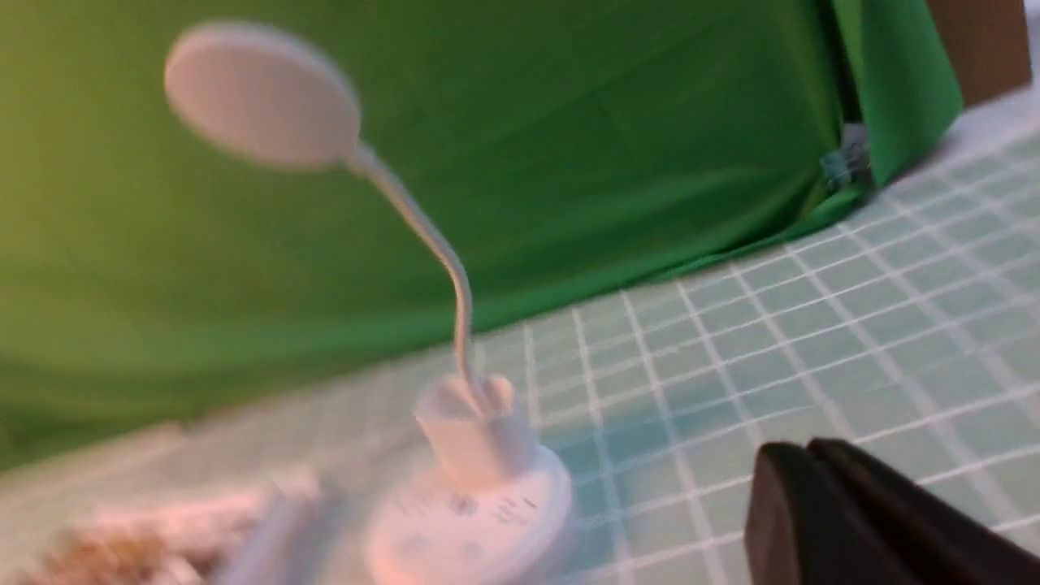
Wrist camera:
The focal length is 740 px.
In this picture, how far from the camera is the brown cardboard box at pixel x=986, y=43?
It's about 651 millimetres away.
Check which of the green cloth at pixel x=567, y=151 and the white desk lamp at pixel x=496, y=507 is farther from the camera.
The farther one is the green cloth.
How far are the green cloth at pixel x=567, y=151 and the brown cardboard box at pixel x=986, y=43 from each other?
Somewhere around 389 millimetres.
